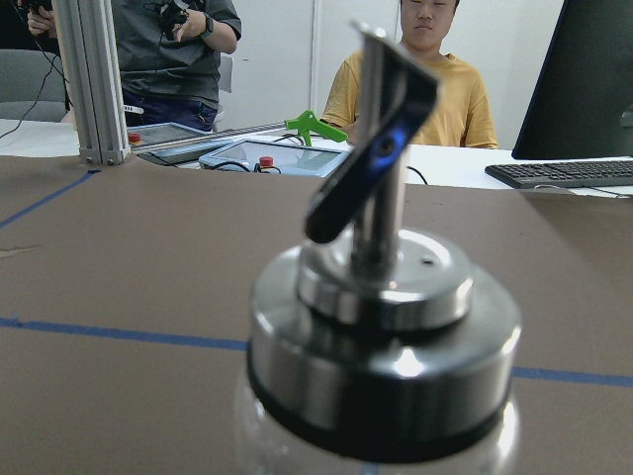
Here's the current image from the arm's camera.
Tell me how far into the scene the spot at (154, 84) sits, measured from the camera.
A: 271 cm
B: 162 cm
B

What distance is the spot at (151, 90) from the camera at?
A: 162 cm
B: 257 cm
A

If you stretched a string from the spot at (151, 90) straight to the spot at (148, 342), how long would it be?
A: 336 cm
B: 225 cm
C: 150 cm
C

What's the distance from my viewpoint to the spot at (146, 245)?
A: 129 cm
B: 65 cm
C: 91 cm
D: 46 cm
D

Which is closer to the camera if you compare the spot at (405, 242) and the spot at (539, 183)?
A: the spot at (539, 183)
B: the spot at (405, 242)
B

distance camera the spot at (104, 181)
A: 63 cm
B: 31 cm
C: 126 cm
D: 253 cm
A

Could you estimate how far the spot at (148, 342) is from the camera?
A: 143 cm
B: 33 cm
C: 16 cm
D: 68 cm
B

